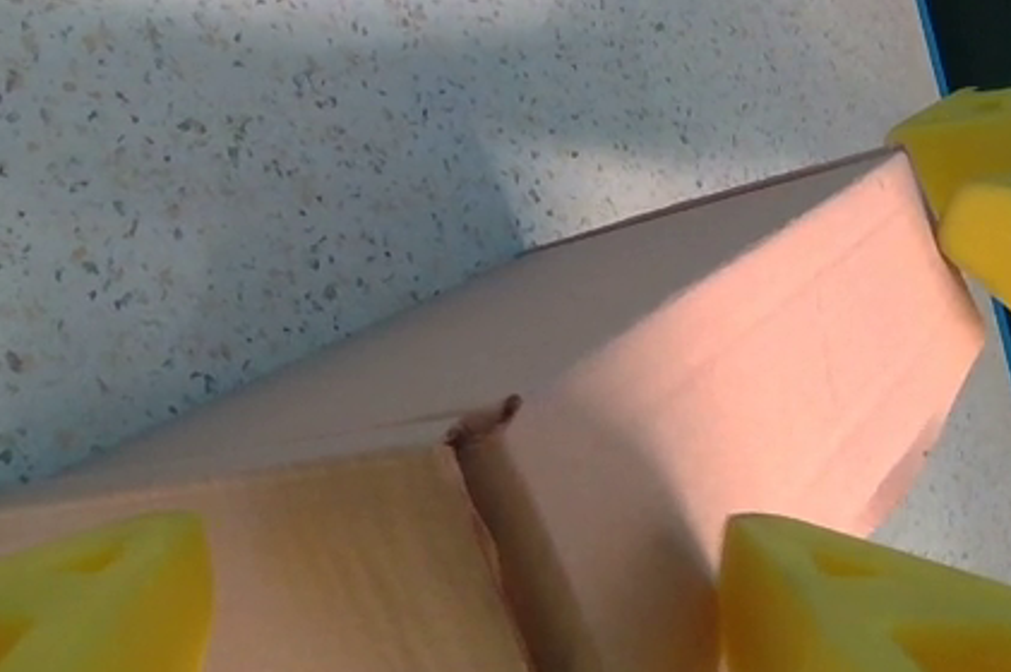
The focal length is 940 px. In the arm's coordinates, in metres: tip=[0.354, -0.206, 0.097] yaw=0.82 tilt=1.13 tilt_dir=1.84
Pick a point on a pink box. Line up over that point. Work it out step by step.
Pink box: at (714, 344)
Where the gripper would land: (459, 562)
Offset right in the image: about 0.027 m
Offset up in the image: about 0.025 m
Image right, in the arm's axes = (cos(yaw), sin(yaw)) = (cos(0.82), sin(0.82)) = (0.682, 0.731)
Image up, in the arm's axes = (-sin(yaw), cos(yaw)) = (-0.731, 0.682)
Move = offset right * image right + offset up * image up = 0.027 * (0.682, 0.731) + 0.025 * (-0.731, 0.682) = (0.000, 0.037) m
Target = tip + move = (0.354, -0.206) + (0.000, 0.037) = (0.354, -0.169) m
Distance to move = sqrt(0.000^2 + 0.037^2) = 0.037 m
Already lined up (within 0.02 m)? 0.037 >= 0.02, so no
